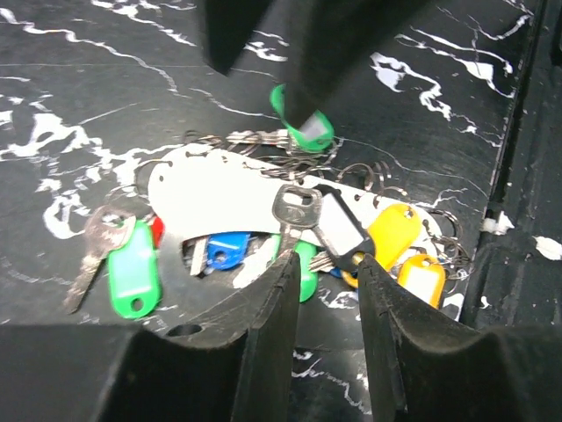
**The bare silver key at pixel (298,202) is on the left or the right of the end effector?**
left

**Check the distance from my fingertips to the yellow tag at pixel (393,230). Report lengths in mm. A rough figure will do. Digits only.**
56

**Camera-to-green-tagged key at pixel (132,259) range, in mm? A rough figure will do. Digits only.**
184

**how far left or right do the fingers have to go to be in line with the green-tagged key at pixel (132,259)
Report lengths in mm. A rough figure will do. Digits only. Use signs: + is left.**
96

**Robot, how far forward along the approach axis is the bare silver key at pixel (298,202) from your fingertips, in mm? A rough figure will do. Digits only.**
44

